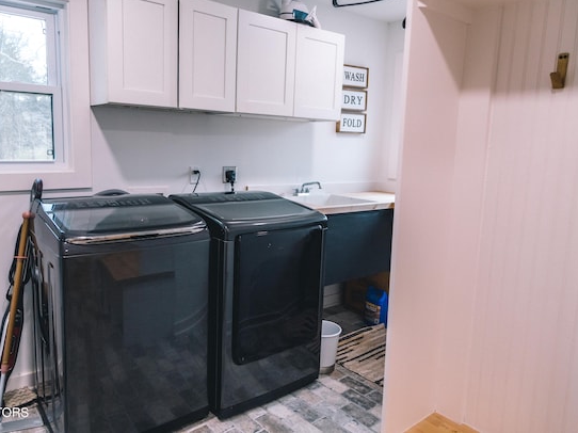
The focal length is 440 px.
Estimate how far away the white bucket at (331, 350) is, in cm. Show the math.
Opposite edges: (332, 321), (329, 373)
Actual span ≈ 29.7 cm
Apparent span = √((332 − 329)² + (373 − 321)²) = 52 px
Distance from the camera = focal length × actual span / apparent span = 440 × 29.7 / 52 = 251.3 cm
